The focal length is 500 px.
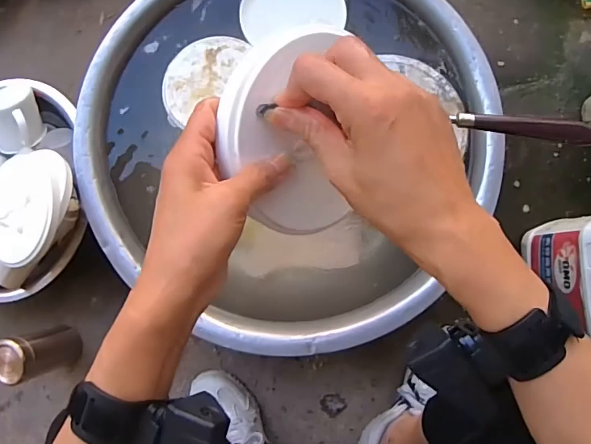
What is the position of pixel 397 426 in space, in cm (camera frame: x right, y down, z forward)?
(13.5, 26.7, 60.3)

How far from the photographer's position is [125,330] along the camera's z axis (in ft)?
0.845

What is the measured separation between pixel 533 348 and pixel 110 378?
0.234 m

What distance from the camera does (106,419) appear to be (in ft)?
0.819

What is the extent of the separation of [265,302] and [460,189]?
1.645 ft

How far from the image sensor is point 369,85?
0.245m

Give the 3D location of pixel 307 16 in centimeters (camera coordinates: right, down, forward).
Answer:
(1.7, -28.1, 64.0)

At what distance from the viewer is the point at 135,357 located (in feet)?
0.844

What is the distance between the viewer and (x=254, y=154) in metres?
0.307

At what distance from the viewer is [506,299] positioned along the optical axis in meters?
0.239

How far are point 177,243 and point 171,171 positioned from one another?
47 mm

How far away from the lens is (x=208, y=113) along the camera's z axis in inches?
11.70

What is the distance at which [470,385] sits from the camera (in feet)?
0.896

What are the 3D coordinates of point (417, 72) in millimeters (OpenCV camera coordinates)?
(163, -200, 631)

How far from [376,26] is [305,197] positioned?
40.4cm

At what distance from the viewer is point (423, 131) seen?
249 mm
